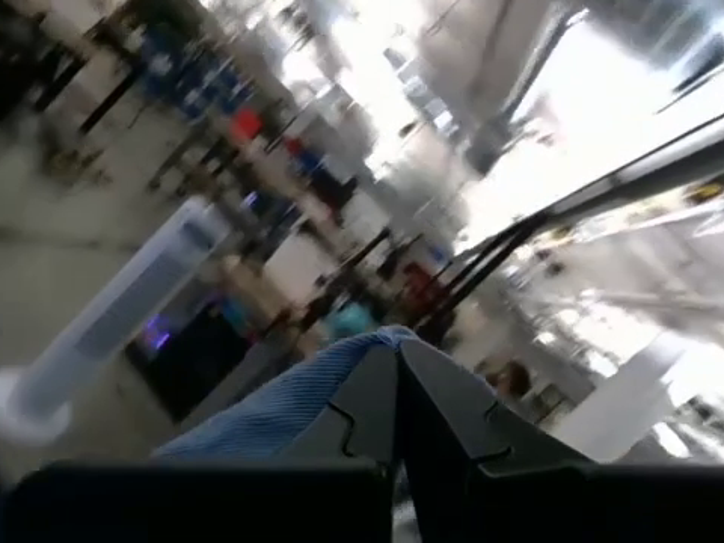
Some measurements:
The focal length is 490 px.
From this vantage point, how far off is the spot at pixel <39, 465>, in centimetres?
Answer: Roughly 149.0 cm from the viewpoint.
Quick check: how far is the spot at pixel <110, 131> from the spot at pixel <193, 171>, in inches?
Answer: It comes to 32.8 in.
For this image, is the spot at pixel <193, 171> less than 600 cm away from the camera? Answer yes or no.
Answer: yes
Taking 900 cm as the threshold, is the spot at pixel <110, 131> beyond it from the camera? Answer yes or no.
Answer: no
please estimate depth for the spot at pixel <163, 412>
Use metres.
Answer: 2.181 m or so.
